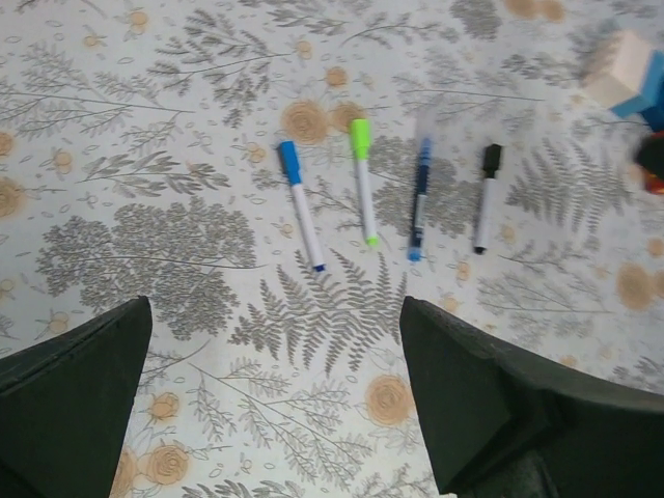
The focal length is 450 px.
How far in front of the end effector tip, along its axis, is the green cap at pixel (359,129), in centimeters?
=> 24.0 cm in the pointing direction.
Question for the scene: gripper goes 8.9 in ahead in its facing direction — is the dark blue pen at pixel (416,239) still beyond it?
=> No.
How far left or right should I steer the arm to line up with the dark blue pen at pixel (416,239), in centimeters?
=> Close to 11.8 cm to the right.
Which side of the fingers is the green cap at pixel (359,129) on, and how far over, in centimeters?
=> 6.8 cm to the right, approximately.
